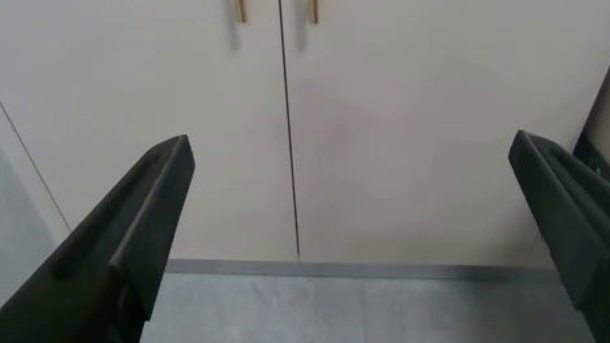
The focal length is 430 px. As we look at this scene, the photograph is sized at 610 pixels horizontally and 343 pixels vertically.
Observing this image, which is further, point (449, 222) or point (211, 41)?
point (449, 222)

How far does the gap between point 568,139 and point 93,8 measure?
604 millimetres

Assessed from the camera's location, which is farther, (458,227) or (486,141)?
(458,227)

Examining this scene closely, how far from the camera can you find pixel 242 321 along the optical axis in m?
0.764

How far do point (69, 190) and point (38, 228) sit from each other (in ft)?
0.289

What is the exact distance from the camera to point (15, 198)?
63.6 centimetres

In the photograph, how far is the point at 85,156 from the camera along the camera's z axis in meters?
0.613

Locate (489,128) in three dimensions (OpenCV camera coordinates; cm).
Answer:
(24.1, -5.7, 54.4)

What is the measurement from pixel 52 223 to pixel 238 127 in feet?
1.236

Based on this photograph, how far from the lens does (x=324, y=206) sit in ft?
2.127

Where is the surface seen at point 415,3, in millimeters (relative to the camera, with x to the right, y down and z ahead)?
(119, -181, 449)

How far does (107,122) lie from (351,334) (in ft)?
1.687

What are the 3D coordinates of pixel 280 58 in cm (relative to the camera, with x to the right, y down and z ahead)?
(-2.8, -13.3, 50.1)

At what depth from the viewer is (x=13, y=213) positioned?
635mm

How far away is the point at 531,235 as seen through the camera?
0.669 m

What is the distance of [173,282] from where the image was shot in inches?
32.63

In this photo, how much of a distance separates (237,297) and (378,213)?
32.6cm

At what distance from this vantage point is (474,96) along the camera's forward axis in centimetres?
51.6

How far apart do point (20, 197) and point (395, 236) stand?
1.875ft

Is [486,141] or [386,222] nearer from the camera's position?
[486,141]

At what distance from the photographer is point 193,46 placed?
0.497m
